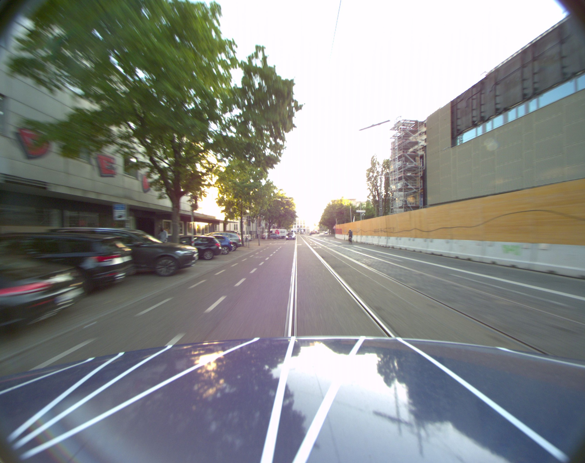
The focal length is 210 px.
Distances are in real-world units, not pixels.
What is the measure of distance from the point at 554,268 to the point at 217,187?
17816 millimetres

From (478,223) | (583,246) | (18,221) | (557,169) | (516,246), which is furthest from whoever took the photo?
(557,169)

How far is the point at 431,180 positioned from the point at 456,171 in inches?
163

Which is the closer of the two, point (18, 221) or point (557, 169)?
point (18, 221)

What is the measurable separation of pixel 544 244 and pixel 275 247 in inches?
740

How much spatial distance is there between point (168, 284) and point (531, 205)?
13311 millimetres

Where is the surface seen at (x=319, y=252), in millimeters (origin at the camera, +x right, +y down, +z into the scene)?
(2046, 1462, 16491)

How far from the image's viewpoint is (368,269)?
8.81 meters

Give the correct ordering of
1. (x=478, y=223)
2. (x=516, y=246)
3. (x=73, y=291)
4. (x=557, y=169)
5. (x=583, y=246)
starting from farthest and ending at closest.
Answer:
(x=557, y=169)
(x=478, y=223)
(x=516, y=246)
(x=583, y=246)
(x=73, y=291)

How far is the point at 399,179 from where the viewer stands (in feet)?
120

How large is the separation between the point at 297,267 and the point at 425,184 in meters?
33.7

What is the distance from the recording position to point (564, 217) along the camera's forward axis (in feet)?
21.7

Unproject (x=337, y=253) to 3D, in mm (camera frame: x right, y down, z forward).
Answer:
(3323, 1458, 15637)

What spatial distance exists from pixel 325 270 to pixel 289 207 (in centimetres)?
3631

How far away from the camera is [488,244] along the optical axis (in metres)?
9.32

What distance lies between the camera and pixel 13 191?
696 centimetres

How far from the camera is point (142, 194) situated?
14280 millimetres

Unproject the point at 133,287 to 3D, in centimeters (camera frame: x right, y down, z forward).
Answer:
(-516, 171, 660)

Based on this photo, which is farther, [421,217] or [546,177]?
[546,177]

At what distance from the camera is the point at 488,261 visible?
916 centimetres

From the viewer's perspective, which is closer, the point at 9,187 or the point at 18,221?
the point at 9,187

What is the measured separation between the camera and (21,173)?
800cm

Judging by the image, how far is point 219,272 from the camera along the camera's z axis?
9306 mm
